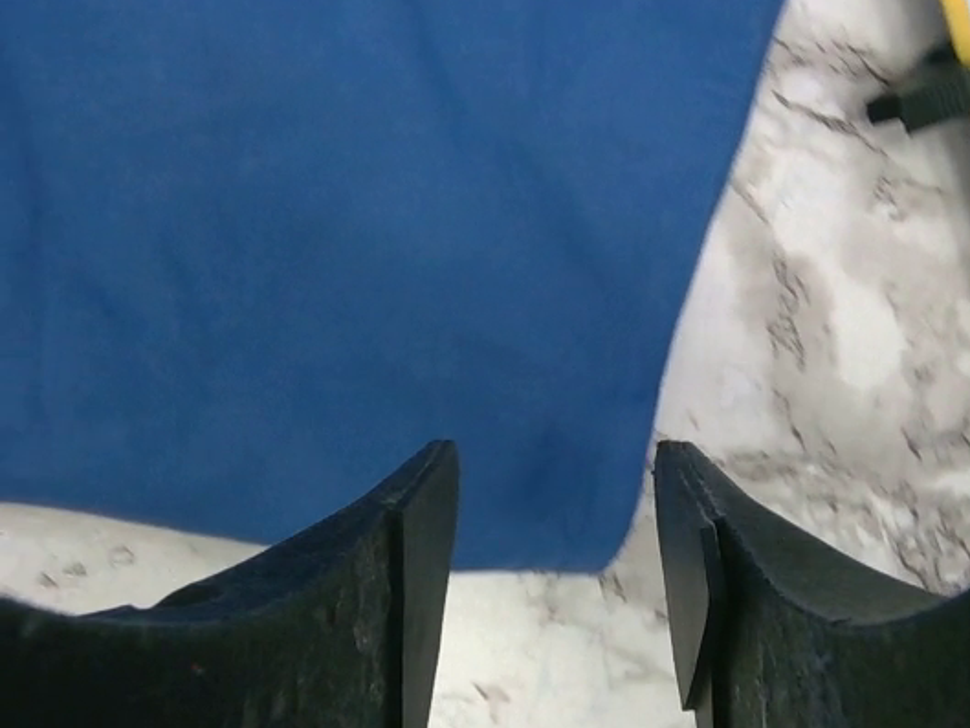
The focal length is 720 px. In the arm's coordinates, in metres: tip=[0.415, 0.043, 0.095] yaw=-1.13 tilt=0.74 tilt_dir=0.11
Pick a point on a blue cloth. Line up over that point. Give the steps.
Blue cloth: at (360, 191)
Spot straight below the gripper: (499, 388)
Gap right in the picture ~ -0.035 m
Gap up in the picture ~ 0.054 m
Picture right, in the arm's axes = (cos(yaw), sin(yaw)) = (cos(-1.13), sin(-1.13)) = (0.427, -0.904)
Picture up, in the arm's axes = (-sin(yaw), cos(yaw)) = (0.904, 0.427)
Move = gap right * picture right + gap up * picture up = -0.035 * (0.427, -0.904) + 0.054 * (0.904, 0.427) = (0.034, 0.055) m
Target = tip + move = (0.415, 0.043) + (0.034, 0.055) = (0.449, 0.098) m
Distance to move = sqrt(0.034**2 + 0.055**2) = 0.065 m
Already lined up (within 0.02 m)? 0.065 >= 0.02, so no
